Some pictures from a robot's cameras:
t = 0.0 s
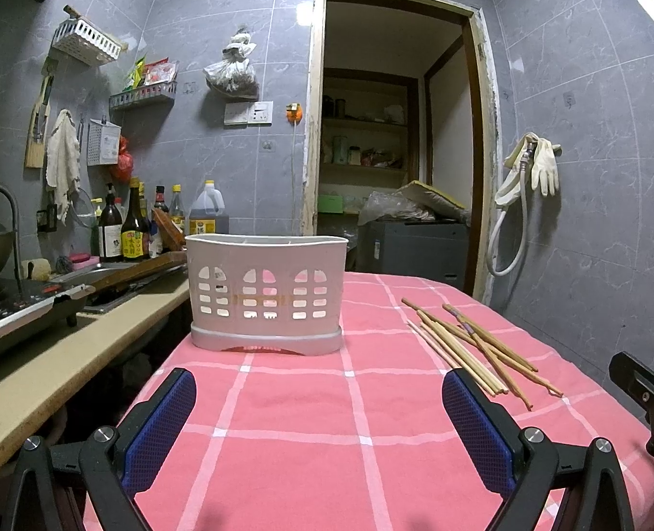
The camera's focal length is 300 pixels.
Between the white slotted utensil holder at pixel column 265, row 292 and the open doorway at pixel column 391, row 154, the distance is 87 inches.
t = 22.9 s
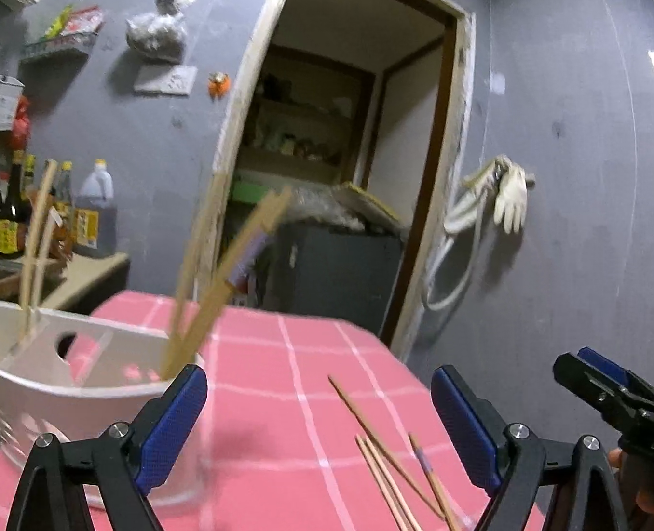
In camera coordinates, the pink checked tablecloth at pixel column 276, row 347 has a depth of 16 inches.
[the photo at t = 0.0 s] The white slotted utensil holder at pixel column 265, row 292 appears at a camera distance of 12 inches.
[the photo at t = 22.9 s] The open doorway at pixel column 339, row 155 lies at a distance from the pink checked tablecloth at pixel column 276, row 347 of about 76 inches.
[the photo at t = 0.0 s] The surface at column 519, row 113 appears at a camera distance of 36 inches.
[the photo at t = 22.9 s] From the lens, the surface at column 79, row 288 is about 16 inches away.
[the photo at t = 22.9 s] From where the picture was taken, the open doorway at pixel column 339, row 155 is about 82 inches away.
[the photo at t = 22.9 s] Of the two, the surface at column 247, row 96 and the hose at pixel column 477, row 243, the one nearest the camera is the surface at column 247, row 96.
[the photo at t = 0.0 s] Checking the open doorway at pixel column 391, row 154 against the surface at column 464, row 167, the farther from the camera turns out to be the open doorway at pixel column 391, row 154.
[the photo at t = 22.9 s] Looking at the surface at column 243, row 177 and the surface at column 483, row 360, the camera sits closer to the surface at column 483, row 360.
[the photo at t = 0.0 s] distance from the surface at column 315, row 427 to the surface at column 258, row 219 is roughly 34 inches
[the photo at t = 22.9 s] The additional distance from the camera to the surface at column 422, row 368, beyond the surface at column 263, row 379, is 29 inches.
